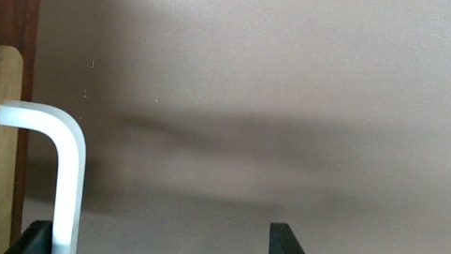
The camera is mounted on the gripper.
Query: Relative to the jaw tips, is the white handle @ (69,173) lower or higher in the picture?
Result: Higher
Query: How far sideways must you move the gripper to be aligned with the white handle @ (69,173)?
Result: Left by 1.3 in
